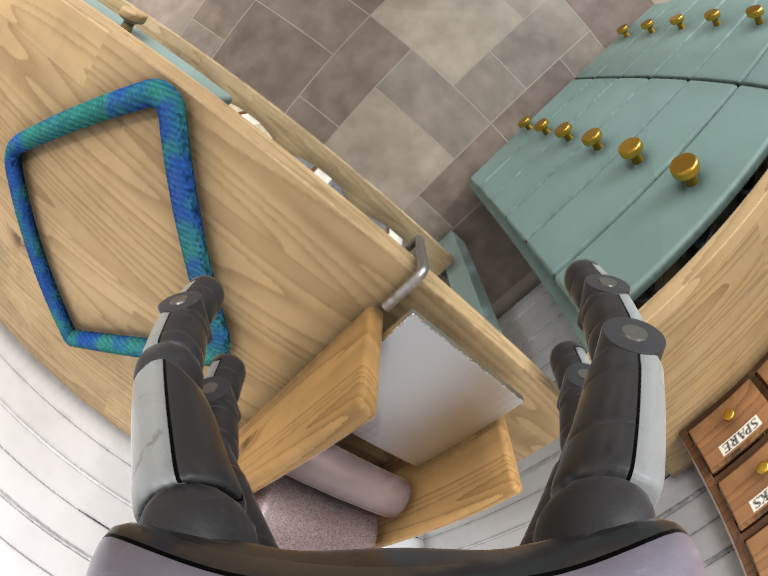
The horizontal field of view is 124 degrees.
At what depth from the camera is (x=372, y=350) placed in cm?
28.0

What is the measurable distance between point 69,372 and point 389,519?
574 millimetres

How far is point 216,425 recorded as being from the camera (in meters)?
0.06

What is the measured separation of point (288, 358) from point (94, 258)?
0.883ft

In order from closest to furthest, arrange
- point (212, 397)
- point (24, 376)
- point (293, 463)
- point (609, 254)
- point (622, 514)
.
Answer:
1. point (622, 514)
2. point (212, 397)
3. point (293, 463)
4. point (609, 254)
5. point (24, 376)

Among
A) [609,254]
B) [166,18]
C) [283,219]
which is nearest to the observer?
[283,219]

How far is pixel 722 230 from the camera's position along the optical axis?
0.757ft

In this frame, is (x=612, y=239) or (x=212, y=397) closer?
(x=212, y=397)

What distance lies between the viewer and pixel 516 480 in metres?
0.29

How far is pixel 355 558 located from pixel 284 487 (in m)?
0.37

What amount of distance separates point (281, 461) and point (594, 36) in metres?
1.25

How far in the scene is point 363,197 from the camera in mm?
850

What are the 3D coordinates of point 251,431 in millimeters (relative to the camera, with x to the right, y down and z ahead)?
(-162, 175, 390)

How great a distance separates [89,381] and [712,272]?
0.85 metres

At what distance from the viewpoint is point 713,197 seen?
25.5 cm

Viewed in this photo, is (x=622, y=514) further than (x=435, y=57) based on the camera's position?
No

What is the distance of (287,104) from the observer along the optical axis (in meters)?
0.91

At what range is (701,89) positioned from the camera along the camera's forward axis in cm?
32.7

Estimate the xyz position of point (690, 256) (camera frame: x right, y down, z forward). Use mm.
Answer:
(440, -45, 375)

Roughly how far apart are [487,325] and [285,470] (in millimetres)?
253

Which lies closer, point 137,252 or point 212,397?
point 212,397

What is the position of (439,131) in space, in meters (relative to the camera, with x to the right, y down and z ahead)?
(0.159, -0.448, 0.943)

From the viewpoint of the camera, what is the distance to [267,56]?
0.84 metres
